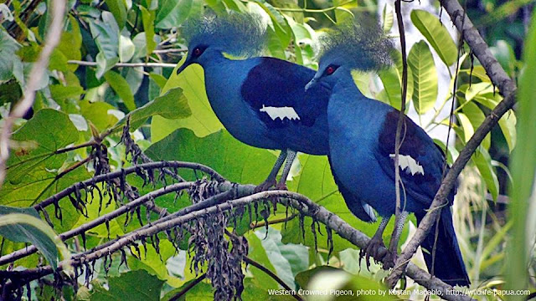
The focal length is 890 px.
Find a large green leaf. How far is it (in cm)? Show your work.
Location: (215, 154)
Edge pixels: (153, 144), (270, 165)
Size in pixels = √((270 - 153)² + (165 - 144)²) = 119 px
Real size ≈ 30.0 cm
Depth = focal length · real size / size in pixels = 890 · 30.0 / 119 = 224.4 cm
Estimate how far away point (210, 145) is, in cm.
223.4
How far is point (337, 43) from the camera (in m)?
2.14
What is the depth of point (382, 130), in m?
2.07
